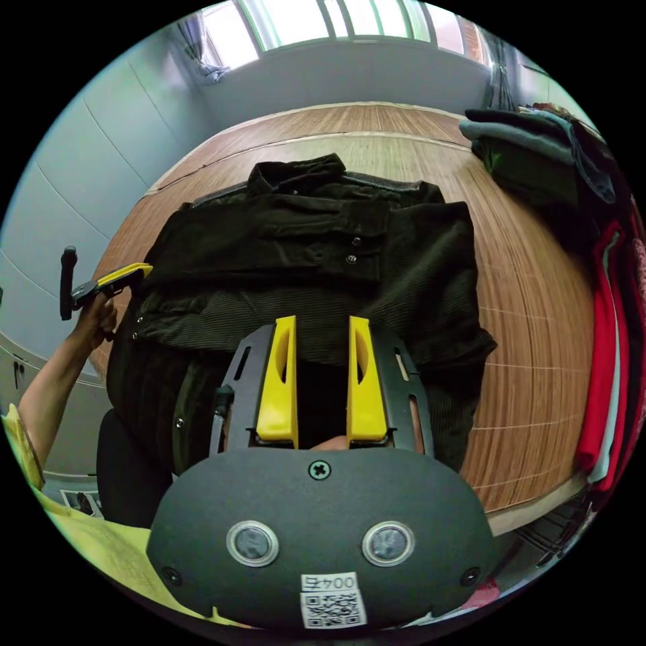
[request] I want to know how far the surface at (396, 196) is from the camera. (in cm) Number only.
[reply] 26
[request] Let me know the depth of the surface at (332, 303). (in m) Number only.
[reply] 0.21
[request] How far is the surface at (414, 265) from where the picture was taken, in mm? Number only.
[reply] 200
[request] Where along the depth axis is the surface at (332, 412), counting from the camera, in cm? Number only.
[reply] 17
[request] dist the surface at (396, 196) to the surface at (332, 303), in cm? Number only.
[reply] 23
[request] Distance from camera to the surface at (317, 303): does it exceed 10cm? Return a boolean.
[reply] true
